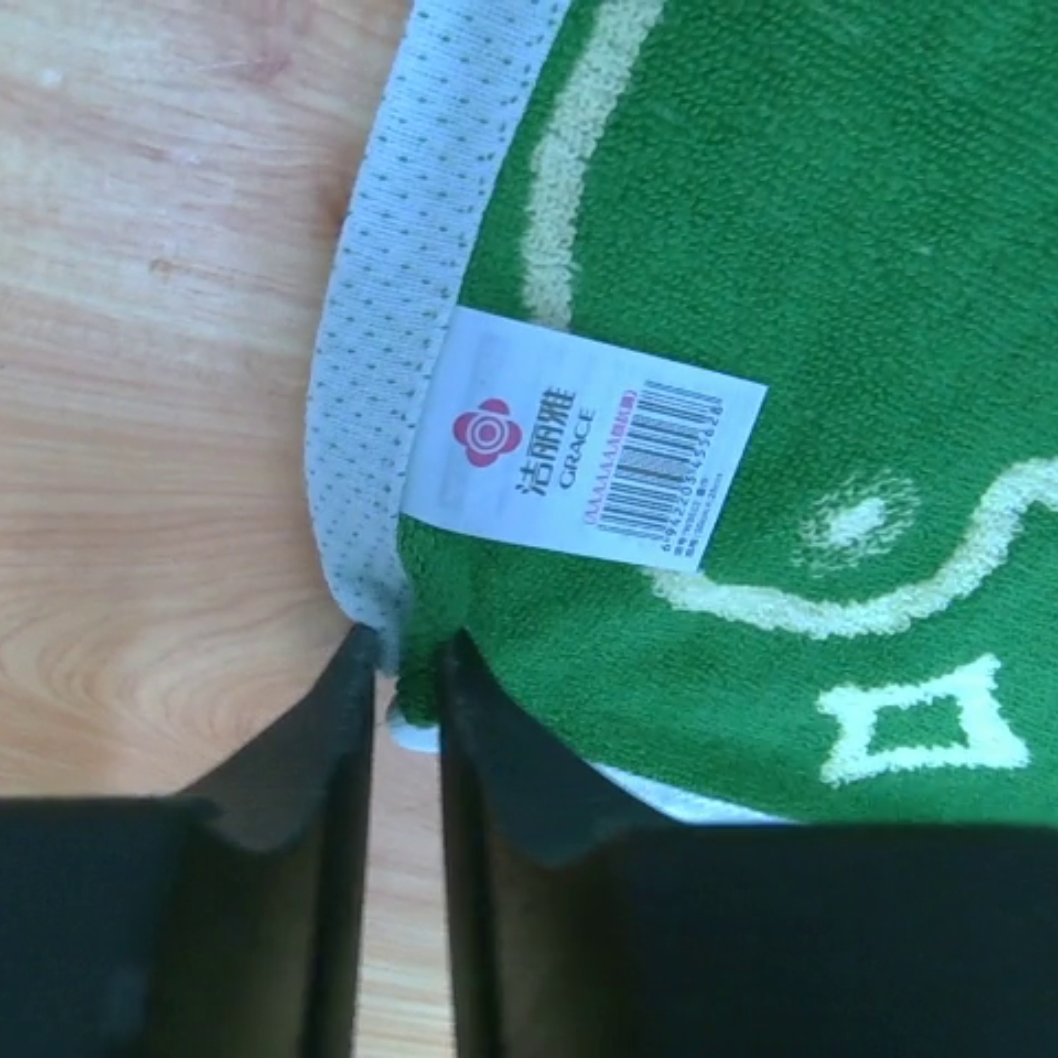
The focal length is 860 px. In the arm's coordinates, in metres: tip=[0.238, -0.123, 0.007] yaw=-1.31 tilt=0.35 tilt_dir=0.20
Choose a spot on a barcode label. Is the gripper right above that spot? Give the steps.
Barcode label: at (675, 419)
Going straight down, the gripper lands at: (407, 653)
Error right in the picture ≈ 0.040 m
Error up in the picture ≈ 0.044 m
Picture right, in the arm's axes = (cos(yaw), sin(yaw)) = (cos(-1.31), sin(-1.31)) = (0.258, -0.966)
Picture up, in the arm's axes = (-sin(yaw), cos(yaw)) = (0.966, 0.258)
Move = error right · picture right + error up · picture up = 0.040 · (0.258, -0.966) + 0.044 · (0.966, 0.258) = (0.053, -0.027) m
Target = tip + move = (0.238, -0.123) + (0.053, -0.027) = (0.291, -0.150) m
Distance to move = √(0.053² + (-0.027)²) = 0.059 m
Lined up (within 0.02 m)? 0.059 ≥ 0.02, so no
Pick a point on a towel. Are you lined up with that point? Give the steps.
Towel: at (836, 203)
Going straight down, the gripper lands at: (407, 653)
Error right in the picture ≈ 0.057 m
Error up in the picture ≈ 0.074 m
Picture right, in the arm's axes = (cos(yaw), sin(yaw)) = (cos(-1.31), sin(-1.31)) = (0.258, -0.966)
Picture up, in the arm's axes = (-sin(yaw), cos(yaw)) = (0.966, 0.258)
Move = error right · picture right + error up · picture up = 0.057 · (0.258, -0.966) + 0.074 · (0.966, 0.258) = (0.086, -0.036) m
Target = tip + move = (0.238, -0.123) + (0.086, -0.036) = (0.324, -0.159) m
Distance to move = √(0.086² + (-0.036)²) = 0.093 m
Lined up (within 0.02 m)? 0.093 ≥ 0.02, so no
